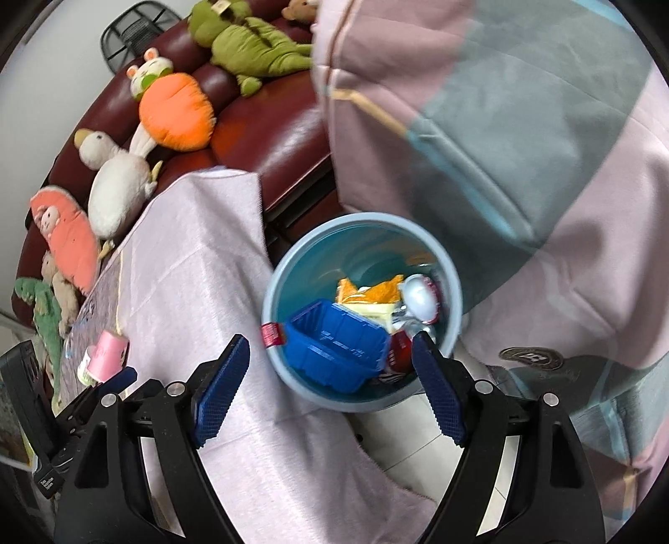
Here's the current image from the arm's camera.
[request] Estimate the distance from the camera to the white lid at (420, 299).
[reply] It's about 34.1 cm away.
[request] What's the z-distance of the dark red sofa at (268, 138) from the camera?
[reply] It's 51.6 cm away.
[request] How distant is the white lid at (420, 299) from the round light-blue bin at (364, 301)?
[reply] I'd say 9.3 cm.
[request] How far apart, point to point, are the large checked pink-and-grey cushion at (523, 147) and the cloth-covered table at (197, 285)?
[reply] Approximately 36.5 cm.
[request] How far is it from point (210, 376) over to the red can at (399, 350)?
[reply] ~28.5 cm
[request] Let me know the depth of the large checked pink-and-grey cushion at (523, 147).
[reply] 12.1 cm.
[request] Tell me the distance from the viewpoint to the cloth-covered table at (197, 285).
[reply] Looks like 30.1 cm.
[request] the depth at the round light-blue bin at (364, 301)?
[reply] I'd estimate 39.9 cm.
